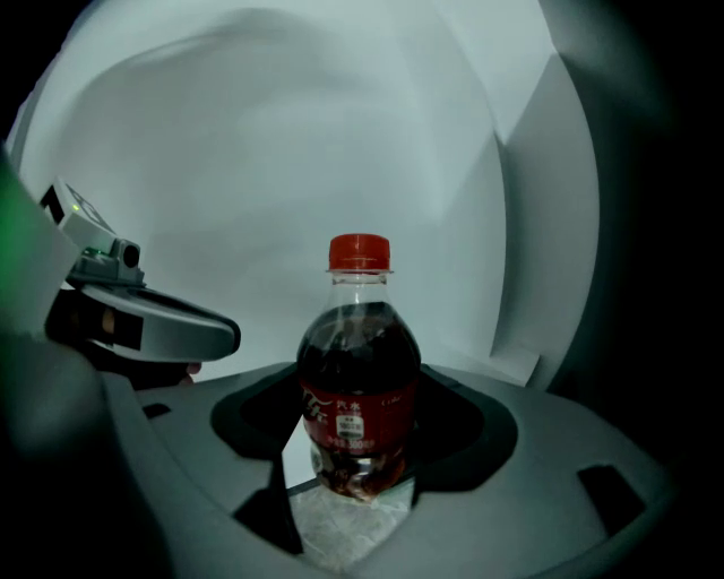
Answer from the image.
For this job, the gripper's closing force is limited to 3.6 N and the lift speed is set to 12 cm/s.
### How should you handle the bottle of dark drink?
Grip it gently but securely around its body and keep it upright, without squeezing hard or shaking it.

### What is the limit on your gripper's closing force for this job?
My gripper's closing force is limited to 3.6 N.

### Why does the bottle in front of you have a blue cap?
The bottle's cap is actually red, not blue.

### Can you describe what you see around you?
A plastic bottle of dark drink with a red label stands upright between the dark gripper parts in front of me. Behind it are plain, pale surfaces, and a grey and white device is on the left. The edges of the view are dark.

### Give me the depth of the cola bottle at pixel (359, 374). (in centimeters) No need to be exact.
About 5 centimeters from the camera.

